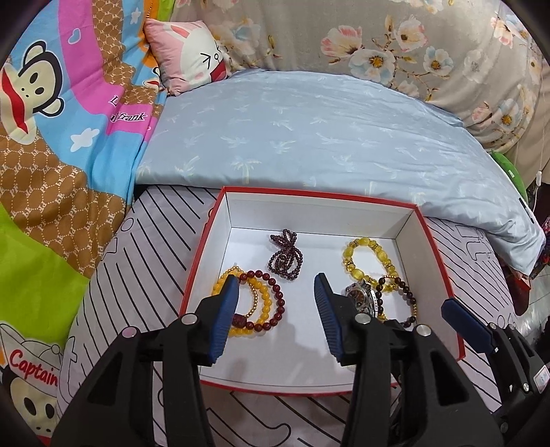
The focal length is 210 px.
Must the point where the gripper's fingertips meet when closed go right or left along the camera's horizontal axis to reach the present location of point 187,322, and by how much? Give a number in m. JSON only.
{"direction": "left", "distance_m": 0.035}

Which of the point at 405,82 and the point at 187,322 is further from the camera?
the point at 405,82

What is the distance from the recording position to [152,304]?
18.4 centimetres

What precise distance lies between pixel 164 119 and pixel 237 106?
0.18 metres

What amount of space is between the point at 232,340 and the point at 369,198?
20.1 centimetres

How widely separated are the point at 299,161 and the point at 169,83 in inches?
23.90

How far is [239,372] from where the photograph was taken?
150 millimetres

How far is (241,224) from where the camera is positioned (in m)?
0.25

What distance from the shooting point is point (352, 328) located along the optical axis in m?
0.07

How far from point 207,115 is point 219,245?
0.35 metres

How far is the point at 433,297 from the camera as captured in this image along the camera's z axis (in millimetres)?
160

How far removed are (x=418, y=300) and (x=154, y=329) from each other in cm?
28.1

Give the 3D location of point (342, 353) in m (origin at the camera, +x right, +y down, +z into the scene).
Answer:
(0.024, 0.046, 0.062)

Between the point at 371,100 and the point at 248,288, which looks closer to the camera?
the point at 248,288

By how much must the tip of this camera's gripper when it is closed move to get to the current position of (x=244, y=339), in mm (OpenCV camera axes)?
(-27, 71, 41)

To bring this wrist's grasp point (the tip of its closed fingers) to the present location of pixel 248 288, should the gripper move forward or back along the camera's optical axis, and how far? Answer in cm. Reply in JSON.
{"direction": "forward", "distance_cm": 7.6}

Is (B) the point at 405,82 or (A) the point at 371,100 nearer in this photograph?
(A) the point at 371,100

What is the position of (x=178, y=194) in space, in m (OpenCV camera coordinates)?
(-0.147, -0.045, 0.296)

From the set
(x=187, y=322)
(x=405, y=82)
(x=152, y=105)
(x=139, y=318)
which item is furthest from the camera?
(x=405, y=82)

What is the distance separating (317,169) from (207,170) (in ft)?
0.51

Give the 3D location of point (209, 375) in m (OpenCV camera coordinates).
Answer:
(-0.058, 0.134, 0.144)

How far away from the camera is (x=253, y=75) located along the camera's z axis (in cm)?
70.1

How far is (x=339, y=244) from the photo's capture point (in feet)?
0.81

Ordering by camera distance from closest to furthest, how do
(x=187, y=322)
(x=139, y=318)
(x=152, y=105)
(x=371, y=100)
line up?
1. (x=187, y=322)
2. (x=139, y=318)
3. (x=152, y=105)
4. (x=371, y=100)

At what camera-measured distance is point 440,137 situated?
1.645 feet

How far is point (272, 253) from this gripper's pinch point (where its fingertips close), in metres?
0.11

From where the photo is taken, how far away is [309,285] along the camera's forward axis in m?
0.21
